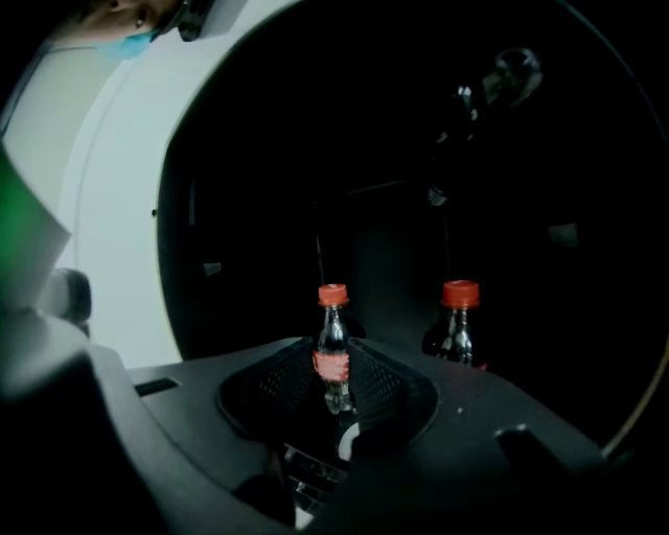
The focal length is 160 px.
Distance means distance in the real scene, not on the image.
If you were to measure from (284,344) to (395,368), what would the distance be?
0.207 feet

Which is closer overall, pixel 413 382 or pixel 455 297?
pixel 413 382

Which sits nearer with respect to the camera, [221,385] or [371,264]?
[221,385]

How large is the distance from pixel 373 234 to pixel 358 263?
0.072 m

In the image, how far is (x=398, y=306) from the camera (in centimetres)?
31.4

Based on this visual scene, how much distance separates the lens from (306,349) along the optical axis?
0.094m

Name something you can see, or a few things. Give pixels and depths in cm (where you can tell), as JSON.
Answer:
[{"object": "dark fridge", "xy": [543, 188]}, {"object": "red-capped drink bottle", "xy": [330, 332], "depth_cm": 15.0}]

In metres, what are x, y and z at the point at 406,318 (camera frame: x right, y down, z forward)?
(0.154, 0.118, 0.308)

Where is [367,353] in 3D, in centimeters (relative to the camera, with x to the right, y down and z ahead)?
(1.9, 5.1, 7.9)

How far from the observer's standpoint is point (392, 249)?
0.304 m

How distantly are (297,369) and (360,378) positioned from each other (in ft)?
0.133

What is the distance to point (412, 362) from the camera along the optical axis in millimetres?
64

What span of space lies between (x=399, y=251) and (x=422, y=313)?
138 millimetres

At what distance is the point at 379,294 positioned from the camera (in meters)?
0.330

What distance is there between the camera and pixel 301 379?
8.9 centimetres

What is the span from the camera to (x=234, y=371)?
5.1 cm

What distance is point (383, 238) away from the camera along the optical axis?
0.309 metres
